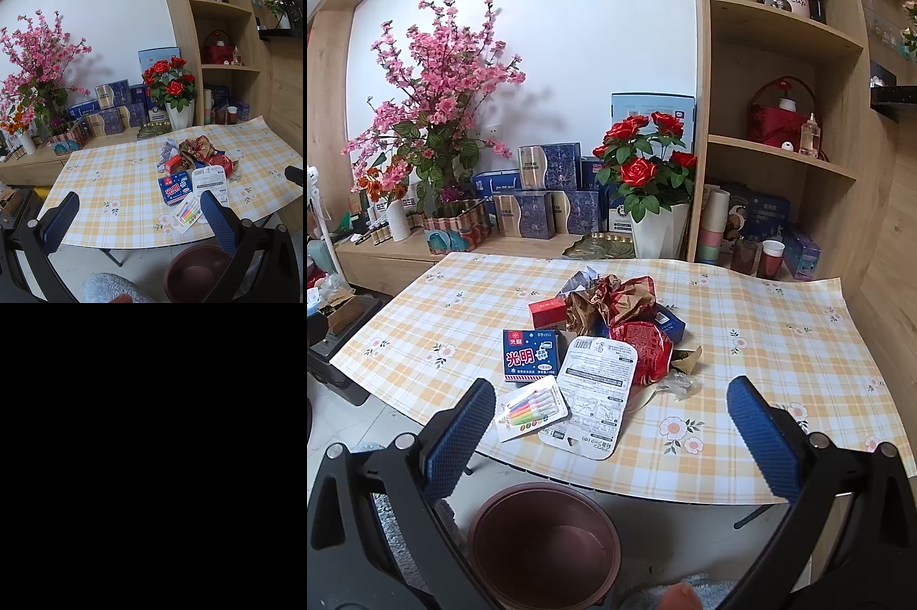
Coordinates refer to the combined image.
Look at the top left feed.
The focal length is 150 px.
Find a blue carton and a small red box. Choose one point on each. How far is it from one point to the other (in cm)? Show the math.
Blue carton: at (173, 187), depth ≈ 41.1 cm
Small red box: at (172, 163), depth ≈ 43.9 cm
Difference in the image plane ≈ 6.4 cm
Depth difference = 43.9 − 41.1 = 2.8 cm
Straight-line distance = √(difference in the image plane² + depth difference²) = √(6.4² + 2.8²) = 7.0 cm
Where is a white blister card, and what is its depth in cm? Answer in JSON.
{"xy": [211, 182], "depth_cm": 39.9}
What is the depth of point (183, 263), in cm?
46.7
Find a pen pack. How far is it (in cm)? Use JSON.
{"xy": [188, 212], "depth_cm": 36.7}
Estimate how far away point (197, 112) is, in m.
0.788
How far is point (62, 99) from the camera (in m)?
1.035
